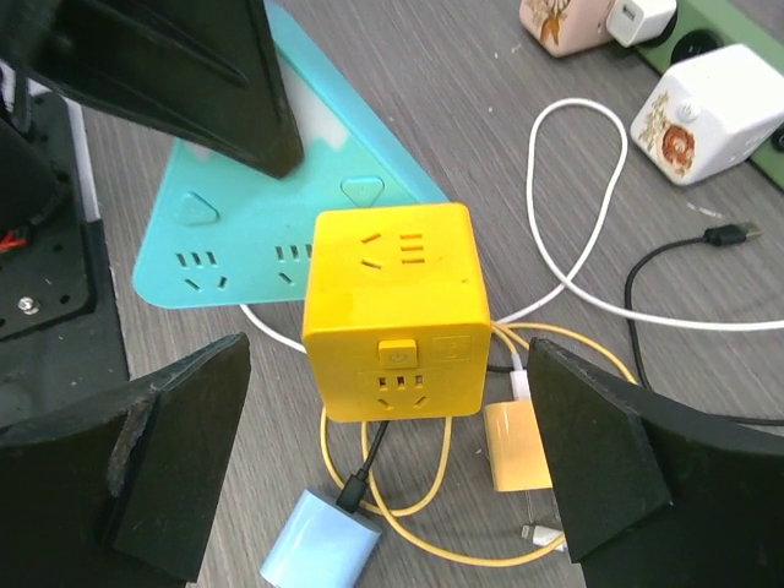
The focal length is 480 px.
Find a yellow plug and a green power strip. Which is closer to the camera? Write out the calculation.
Yellow plug: pixel (398, 325), depth ≈ 14.0 cm
Green power strip: pixel (706, 25), depth ≈ 30.8 cm
Compare the depths: 14.0 < 30.8
Closer to the camera: yellow plug
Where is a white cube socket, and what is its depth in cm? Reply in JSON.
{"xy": [714, 107], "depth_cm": 26.6}
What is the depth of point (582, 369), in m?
0.114
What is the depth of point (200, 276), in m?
0.204
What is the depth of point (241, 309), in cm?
29.9
